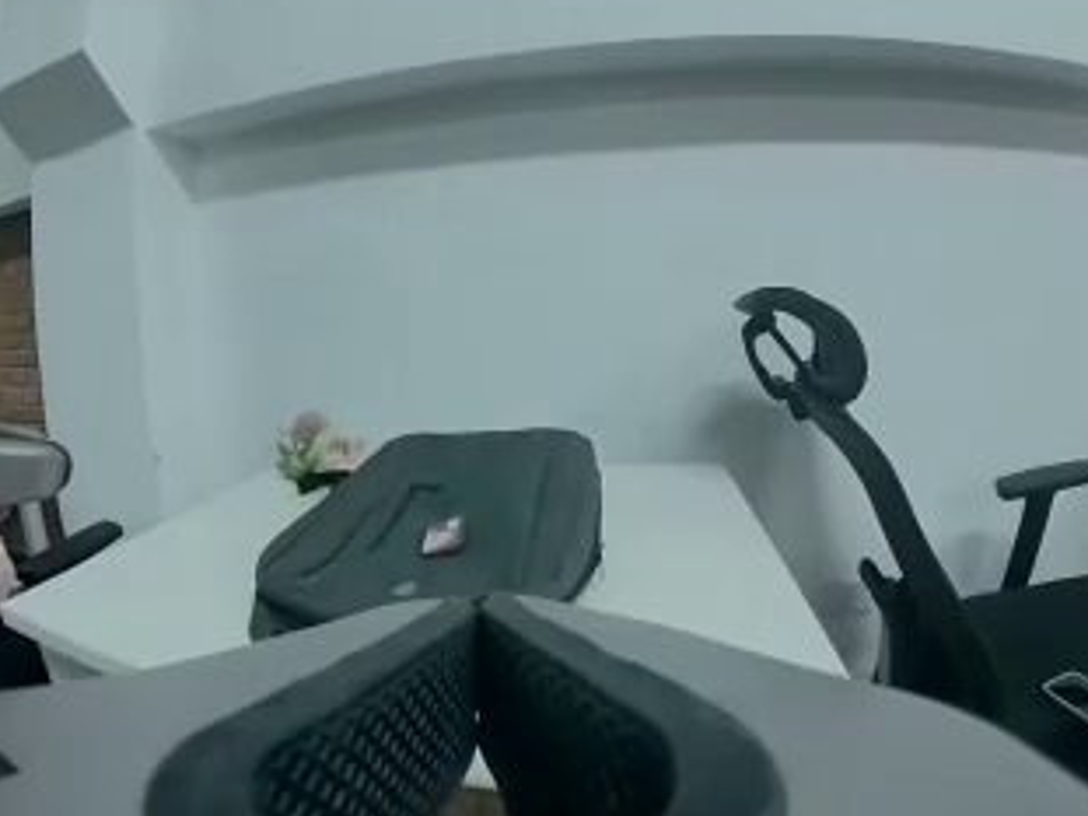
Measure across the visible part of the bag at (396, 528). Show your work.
Physical size: about 34.7 cm
Edge pixels: (270, 545), (599, 501)
Size in the image = sqrt((599 - 270)^2 + (545 - 501)^2) = 332 px
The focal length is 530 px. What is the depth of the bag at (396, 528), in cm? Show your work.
Distance from the camera = focal length * physical size / size in the image = 530 * 34.7 / 332 = 55.4 cm
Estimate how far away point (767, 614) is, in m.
0.412
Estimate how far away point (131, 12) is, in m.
0.926
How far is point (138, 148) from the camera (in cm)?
100.6
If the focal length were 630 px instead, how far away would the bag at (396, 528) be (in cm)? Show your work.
Distance from the camera = focal length * physical size / size in the image = 630 * 34.7 / 332 = 65.8 cm
